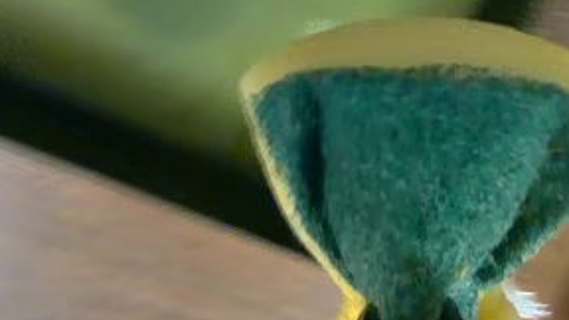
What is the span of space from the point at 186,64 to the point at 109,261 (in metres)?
0.081

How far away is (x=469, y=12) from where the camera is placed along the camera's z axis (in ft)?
0.731

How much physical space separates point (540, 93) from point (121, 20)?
17.5cm

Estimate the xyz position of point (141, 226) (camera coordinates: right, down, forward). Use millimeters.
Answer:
(-51, 24, 254)

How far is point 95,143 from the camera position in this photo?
0.777ft

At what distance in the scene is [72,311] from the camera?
26.5cm

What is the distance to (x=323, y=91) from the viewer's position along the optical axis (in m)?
0.092

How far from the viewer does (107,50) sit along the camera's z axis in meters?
0.233

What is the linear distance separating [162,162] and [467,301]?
0.167 m

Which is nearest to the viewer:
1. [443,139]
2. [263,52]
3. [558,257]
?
[443,139]

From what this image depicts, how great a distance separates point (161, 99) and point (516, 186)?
0.170m

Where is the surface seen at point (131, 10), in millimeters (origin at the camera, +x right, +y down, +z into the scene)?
(-51, -51, 229)

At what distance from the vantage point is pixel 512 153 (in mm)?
84

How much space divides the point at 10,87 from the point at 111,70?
1.27 inches

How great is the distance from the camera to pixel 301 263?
0.256 metres

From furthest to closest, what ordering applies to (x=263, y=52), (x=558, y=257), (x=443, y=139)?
(x=558, y=257) → (x=263, y=52) → (x=443, y=139)

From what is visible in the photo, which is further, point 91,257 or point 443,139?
point 91,257

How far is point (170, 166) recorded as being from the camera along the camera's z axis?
23.9cm

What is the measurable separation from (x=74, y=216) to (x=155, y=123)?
4.7 cm

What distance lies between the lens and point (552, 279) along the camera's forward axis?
25.5 cm

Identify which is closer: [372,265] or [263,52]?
[372,265]

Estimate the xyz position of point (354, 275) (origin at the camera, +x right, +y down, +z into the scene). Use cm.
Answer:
(1.0, 1.5, 8.7)
